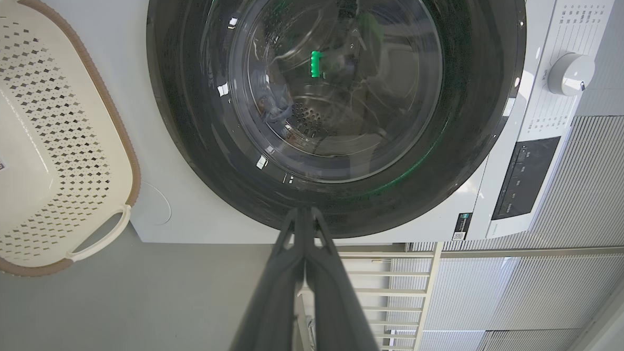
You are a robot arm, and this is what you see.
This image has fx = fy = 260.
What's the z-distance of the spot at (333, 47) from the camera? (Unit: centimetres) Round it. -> 34 centimetres.
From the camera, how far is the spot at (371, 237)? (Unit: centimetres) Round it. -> 45 centimetres.
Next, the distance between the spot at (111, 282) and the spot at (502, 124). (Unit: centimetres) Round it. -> 69 centimetres.
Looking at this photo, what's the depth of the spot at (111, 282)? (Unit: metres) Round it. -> 0.48 metres.
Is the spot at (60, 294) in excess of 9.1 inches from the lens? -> Yes.
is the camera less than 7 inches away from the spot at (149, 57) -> No.
